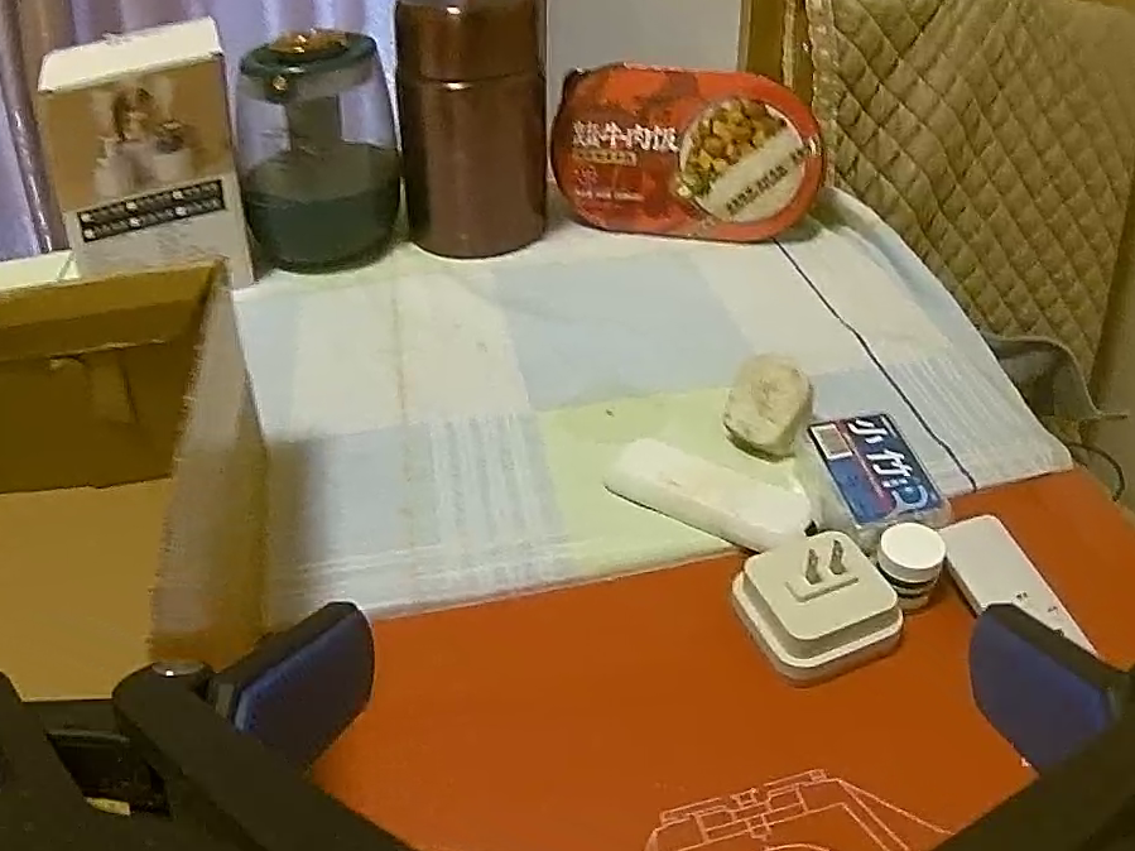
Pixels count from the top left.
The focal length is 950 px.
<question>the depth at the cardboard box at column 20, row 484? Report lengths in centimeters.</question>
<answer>43.7</answer>
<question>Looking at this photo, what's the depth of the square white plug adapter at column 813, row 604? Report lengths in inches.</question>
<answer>15.4</answer>
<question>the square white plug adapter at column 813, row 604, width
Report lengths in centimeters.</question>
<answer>6.3</answer>
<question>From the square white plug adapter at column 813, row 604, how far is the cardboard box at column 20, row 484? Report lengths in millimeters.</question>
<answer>432</answer>
